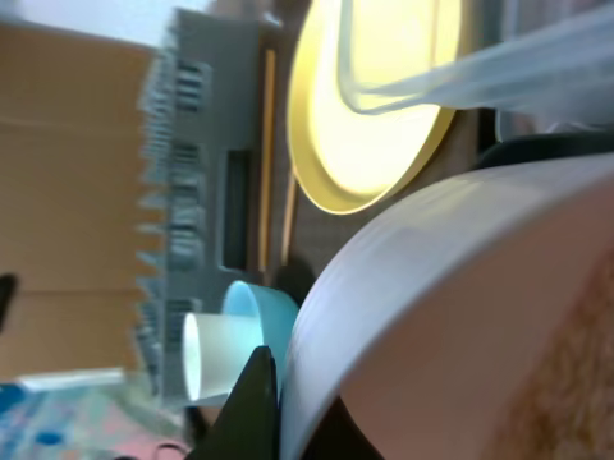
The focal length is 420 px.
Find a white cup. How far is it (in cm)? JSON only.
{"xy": [220, 336], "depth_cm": 35.3}
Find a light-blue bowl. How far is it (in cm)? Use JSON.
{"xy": [276, 308], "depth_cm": 34.5}
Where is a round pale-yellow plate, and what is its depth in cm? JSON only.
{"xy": [360, 153], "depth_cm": 28.6}
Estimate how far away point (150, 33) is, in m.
0.96
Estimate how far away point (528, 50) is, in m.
0.17
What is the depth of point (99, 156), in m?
0.99
